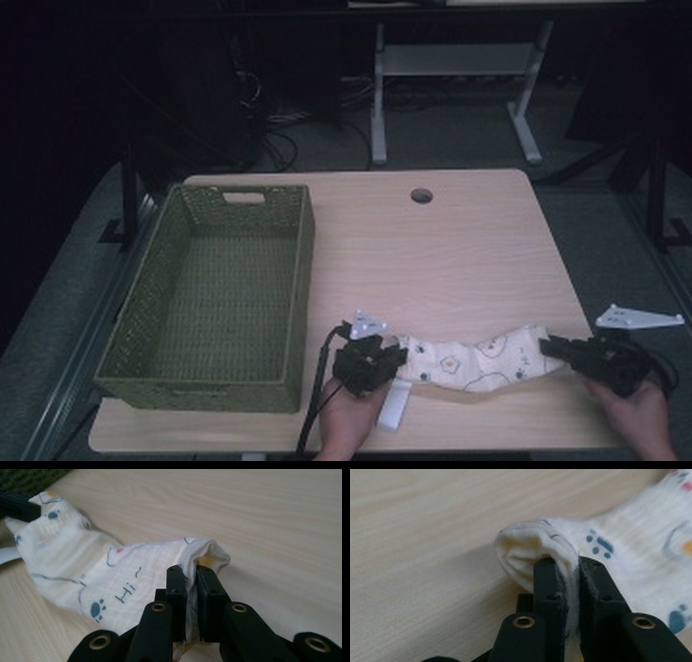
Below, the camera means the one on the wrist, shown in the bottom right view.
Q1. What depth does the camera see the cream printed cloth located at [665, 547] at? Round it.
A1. 6 in

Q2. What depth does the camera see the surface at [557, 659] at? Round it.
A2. 3 in

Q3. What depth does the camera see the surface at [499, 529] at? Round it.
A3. 6 in

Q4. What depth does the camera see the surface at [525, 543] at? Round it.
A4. 4 in

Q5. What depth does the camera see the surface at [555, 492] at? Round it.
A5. 7 in

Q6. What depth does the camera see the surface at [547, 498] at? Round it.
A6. 7 in

